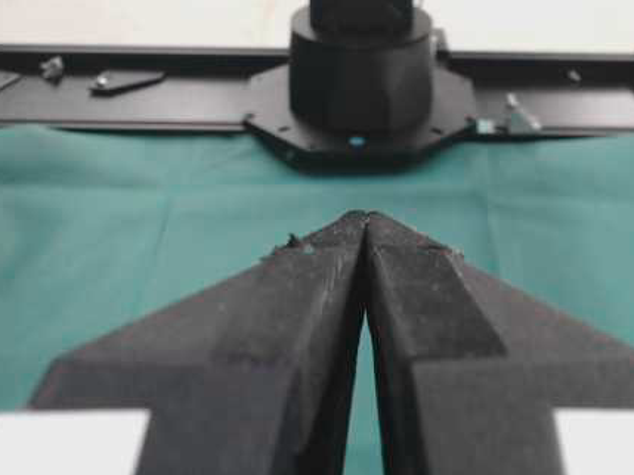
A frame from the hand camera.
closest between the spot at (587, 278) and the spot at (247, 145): The spot at (587, 278)
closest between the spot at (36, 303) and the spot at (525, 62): The spot at (36, 303)
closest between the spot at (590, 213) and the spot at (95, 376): The spot at (95, 376)
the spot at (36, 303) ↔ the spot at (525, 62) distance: 47.4 centimeters
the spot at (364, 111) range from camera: 65.8 centimeters
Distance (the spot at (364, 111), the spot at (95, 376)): 60.7 centimeters
